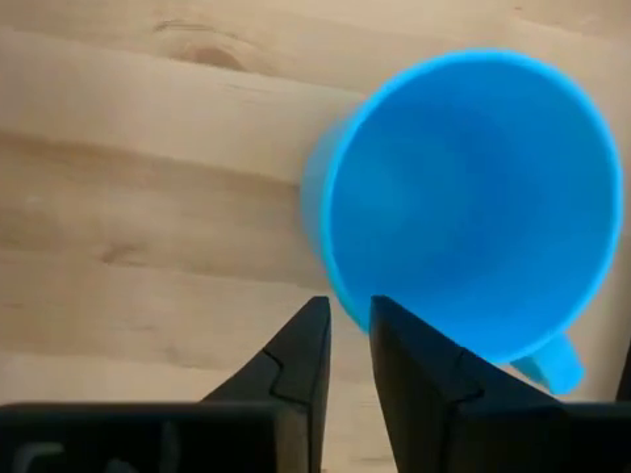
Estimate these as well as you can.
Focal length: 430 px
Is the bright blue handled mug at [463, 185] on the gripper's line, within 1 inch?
No
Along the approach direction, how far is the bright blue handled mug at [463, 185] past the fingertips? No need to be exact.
9 centimeters
